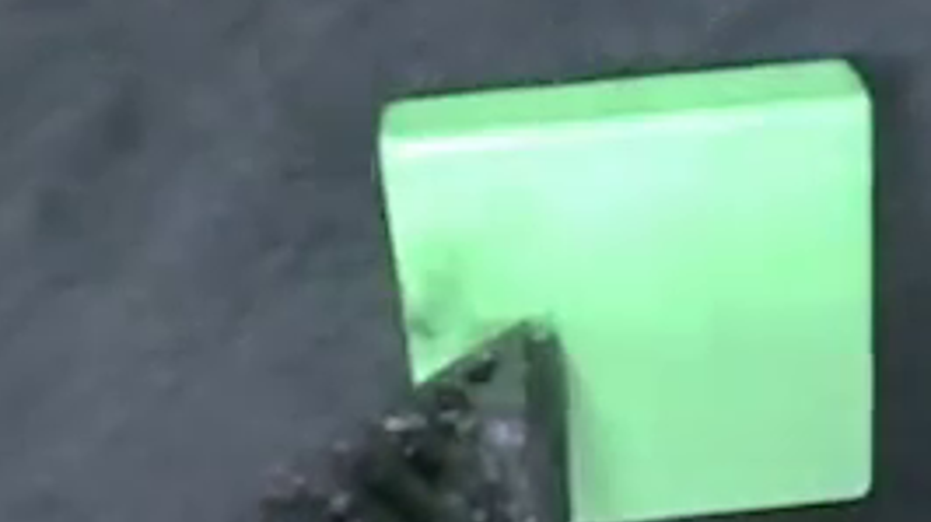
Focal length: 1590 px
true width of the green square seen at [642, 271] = 4 centimeters.
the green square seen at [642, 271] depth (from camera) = 12 centimeters.
